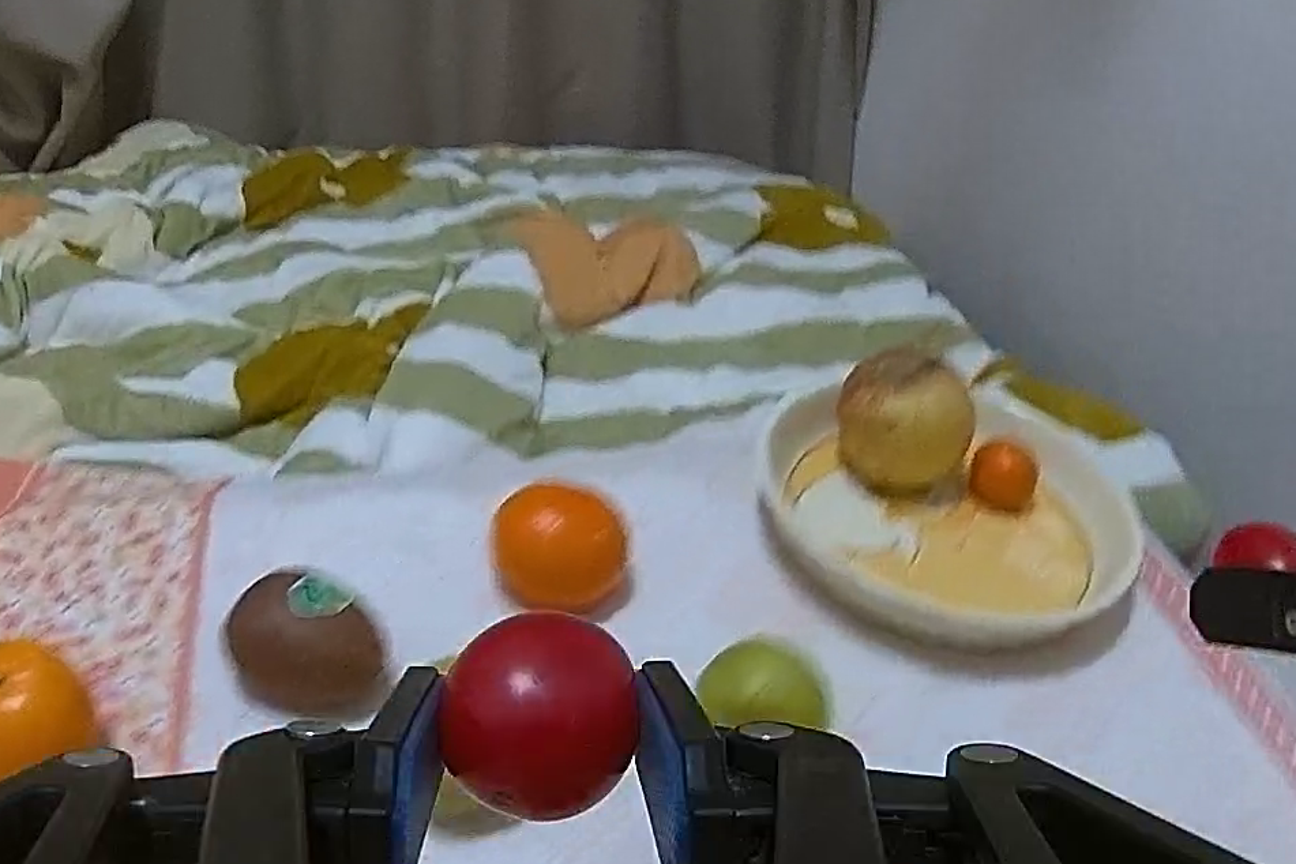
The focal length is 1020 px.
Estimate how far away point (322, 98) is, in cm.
147.8
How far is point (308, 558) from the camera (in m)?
0.447
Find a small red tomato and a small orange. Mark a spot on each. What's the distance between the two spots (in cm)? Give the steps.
Small red tomato: at (540, 718), depth ≈ 13.6 cm
Small orange: at (17, 706), depth ≈ 31.2 cm
Offset across the image ≈ 18.9 cm
Depth offset = 31.2 - 13.6 = 17.6 cm
Total distance = √(offset across the image² + depth offset²) = √(18.9² + 17.6²) = 25.8 cm
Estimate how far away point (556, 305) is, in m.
1.004
